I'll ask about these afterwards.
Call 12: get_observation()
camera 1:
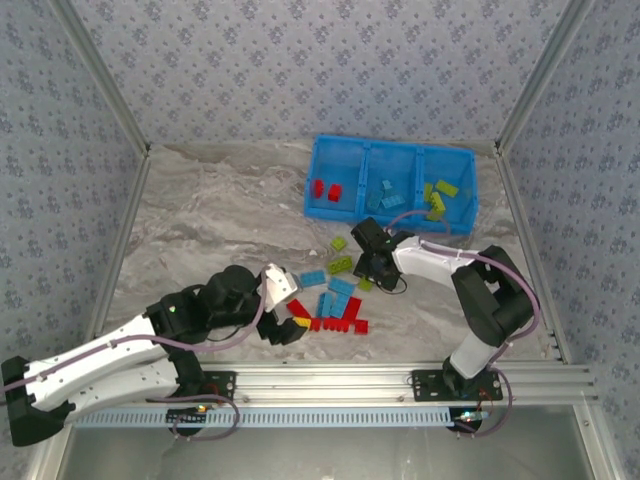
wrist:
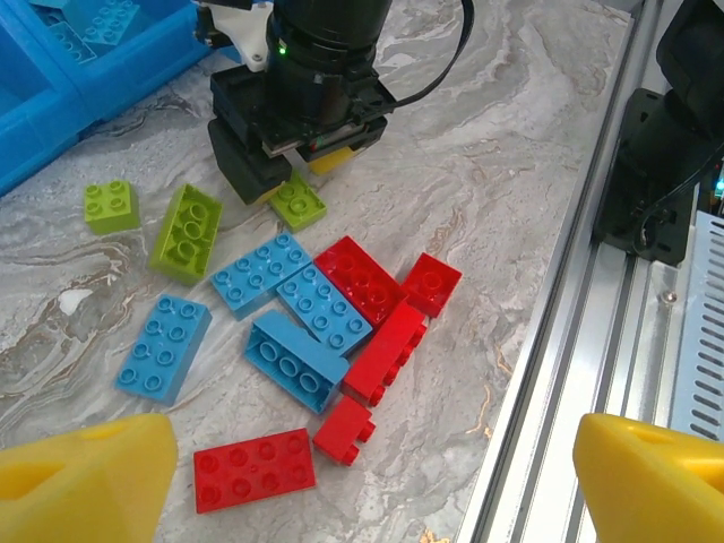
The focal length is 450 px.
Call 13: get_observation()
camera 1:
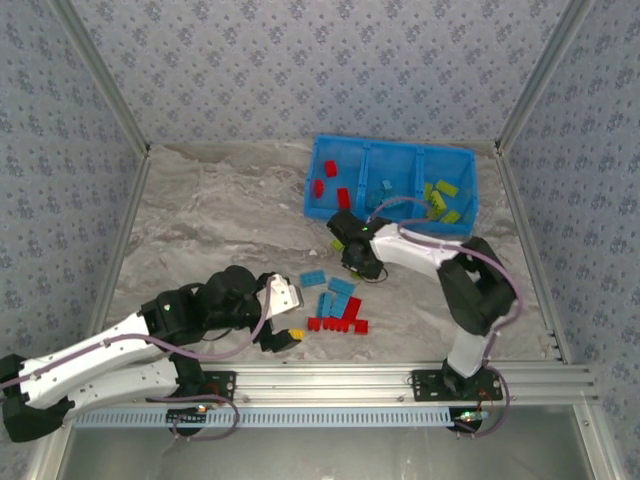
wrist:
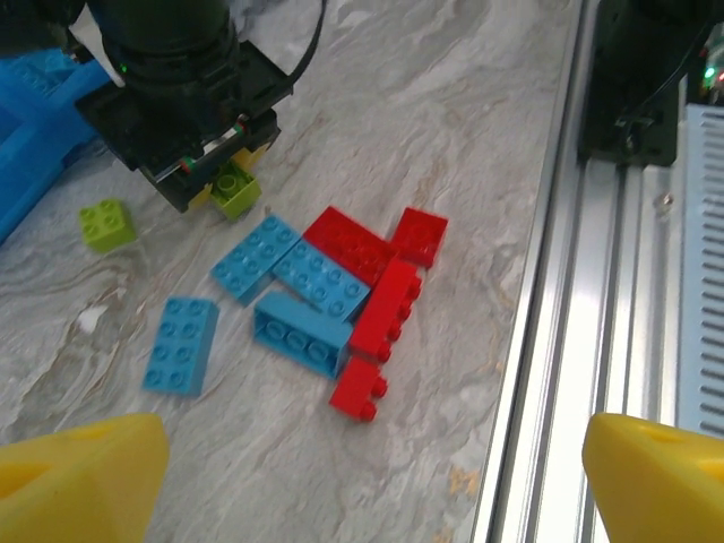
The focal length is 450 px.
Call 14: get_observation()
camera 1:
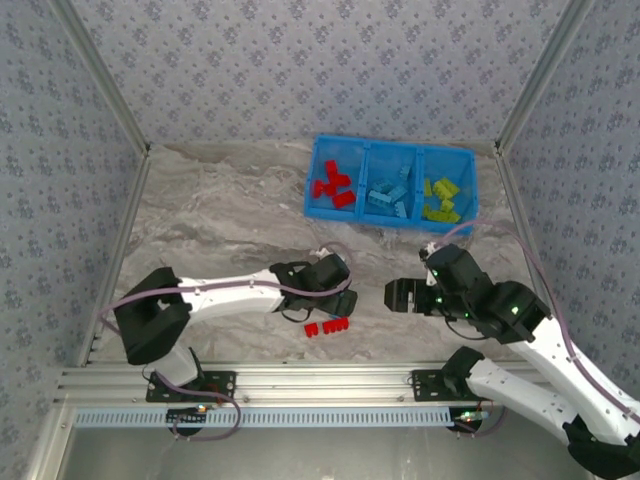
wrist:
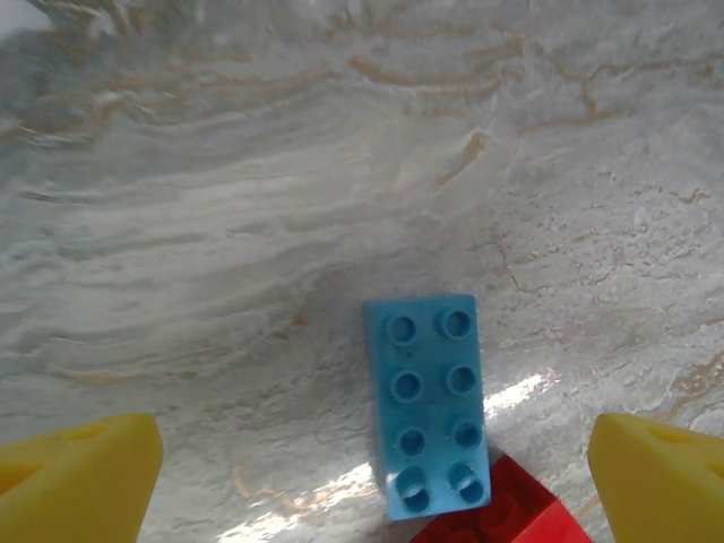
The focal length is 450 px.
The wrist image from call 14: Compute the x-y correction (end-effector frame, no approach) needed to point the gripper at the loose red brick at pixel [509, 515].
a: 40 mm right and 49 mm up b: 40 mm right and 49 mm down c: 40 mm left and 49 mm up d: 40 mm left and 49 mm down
b
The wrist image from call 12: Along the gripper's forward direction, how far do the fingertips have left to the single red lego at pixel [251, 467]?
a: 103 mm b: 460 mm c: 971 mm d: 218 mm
a
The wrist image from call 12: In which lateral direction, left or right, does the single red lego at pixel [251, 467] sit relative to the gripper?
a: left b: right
a
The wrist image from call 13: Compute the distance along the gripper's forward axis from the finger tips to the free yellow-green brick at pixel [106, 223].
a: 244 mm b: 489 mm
a
